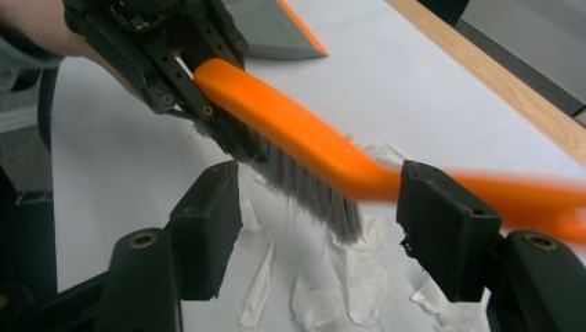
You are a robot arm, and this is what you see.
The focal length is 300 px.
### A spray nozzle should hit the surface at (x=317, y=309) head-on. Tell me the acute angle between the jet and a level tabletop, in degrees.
Around 89°.

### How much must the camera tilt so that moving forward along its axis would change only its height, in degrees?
Around 35°.

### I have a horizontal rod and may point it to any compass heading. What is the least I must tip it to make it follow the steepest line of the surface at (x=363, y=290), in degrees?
Around 3°.

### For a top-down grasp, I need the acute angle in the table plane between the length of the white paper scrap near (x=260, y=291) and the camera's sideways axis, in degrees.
Around 71°.

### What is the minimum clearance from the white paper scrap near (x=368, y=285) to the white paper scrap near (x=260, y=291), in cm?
Around 5.9 cm.

